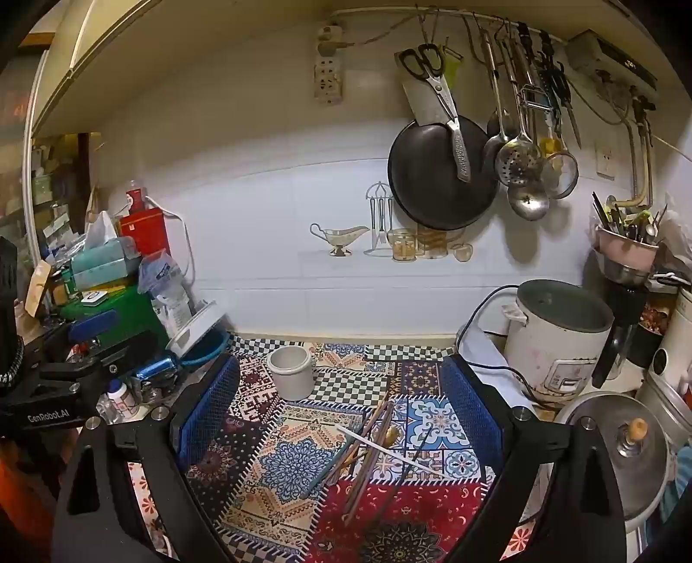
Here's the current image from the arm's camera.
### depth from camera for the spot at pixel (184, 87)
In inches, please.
19.6 in

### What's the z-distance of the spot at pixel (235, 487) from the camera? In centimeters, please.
32.8 cm

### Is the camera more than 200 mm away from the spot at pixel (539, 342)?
yes

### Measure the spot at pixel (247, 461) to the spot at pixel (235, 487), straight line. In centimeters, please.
6.2 cm

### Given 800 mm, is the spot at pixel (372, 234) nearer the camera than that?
yes

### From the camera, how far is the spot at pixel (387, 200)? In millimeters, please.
552 mm

